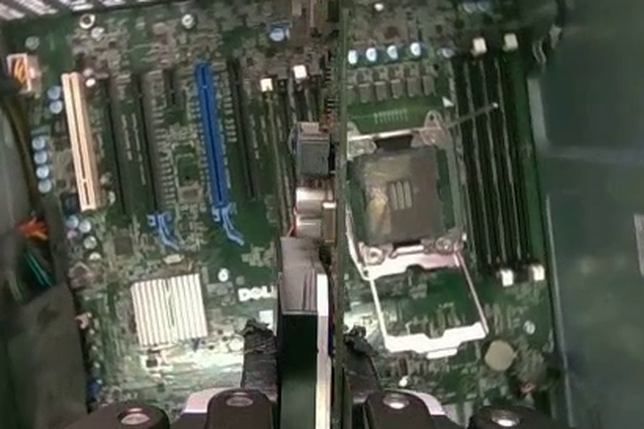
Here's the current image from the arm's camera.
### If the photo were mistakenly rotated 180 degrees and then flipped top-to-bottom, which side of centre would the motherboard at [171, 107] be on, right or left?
Right.

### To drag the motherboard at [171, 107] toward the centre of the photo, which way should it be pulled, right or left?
Right.

